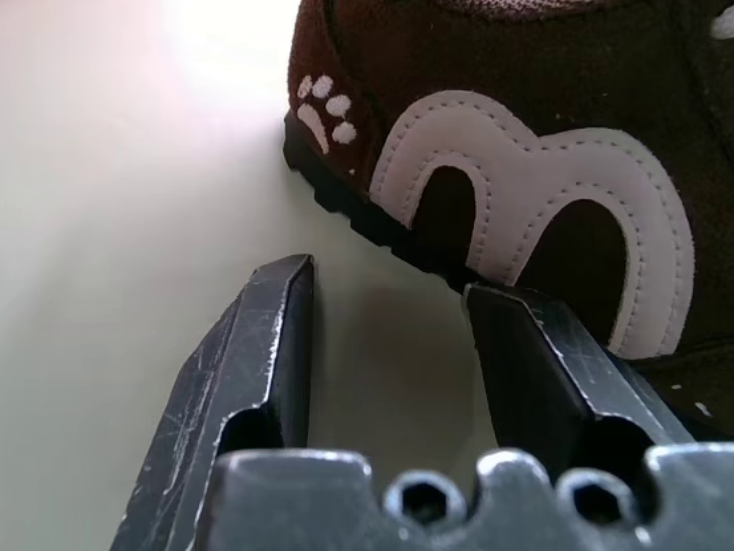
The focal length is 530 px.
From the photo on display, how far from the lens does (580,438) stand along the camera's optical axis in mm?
62

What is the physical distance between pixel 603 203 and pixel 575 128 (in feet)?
0.041

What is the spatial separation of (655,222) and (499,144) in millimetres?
26

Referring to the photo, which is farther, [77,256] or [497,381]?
[77,256]

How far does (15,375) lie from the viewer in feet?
0.331

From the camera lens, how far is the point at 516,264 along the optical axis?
94 millimetres

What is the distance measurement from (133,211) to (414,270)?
0.222ft

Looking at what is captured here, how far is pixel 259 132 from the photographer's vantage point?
138mm

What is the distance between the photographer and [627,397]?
64 mm

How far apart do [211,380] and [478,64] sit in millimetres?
60

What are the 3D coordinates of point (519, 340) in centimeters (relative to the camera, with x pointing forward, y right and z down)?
(7.5, 2.2, 0.9)

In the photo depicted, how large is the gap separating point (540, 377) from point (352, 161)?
0.191ft

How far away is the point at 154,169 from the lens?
0.129 metres

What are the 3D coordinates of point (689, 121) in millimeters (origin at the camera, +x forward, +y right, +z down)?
(72, 44, -21)

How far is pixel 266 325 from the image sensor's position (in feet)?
0.231

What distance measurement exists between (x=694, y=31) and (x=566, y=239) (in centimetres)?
3.4

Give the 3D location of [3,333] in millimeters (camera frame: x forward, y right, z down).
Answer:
(105, -74, 12)

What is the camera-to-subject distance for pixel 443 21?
0.079m

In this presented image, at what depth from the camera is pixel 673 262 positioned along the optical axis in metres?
0.080

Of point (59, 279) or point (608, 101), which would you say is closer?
point (608, 101)

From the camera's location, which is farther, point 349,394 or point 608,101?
point 349,394
